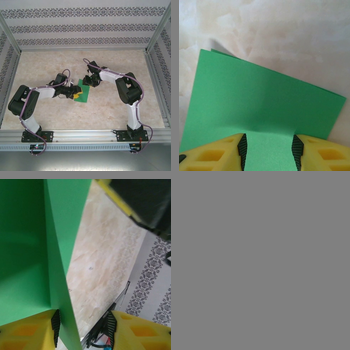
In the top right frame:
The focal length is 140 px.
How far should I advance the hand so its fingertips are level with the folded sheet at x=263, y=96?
0.012 m
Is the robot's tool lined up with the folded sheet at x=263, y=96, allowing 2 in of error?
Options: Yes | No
Yes
